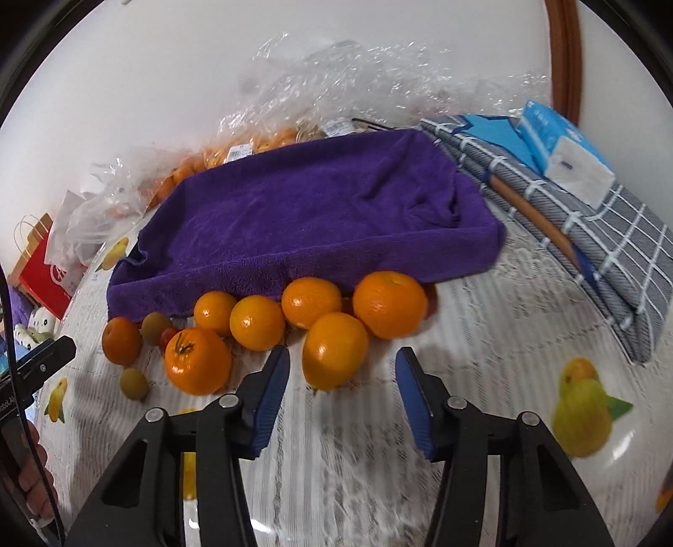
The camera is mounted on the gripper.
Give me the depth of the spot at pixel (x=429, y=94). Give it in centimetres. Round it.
32cm
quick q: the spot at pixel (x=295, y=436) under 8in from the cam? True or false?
true
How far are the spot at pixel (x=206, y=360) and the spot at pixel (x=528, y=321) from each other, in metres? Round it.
0.20m
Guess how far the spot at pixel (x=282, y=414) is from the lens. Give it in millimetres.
128mm
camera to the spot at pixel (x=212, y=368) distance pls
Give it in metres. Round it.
0.13m
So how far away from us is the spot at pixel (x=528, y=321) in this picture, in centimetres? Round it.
13cm
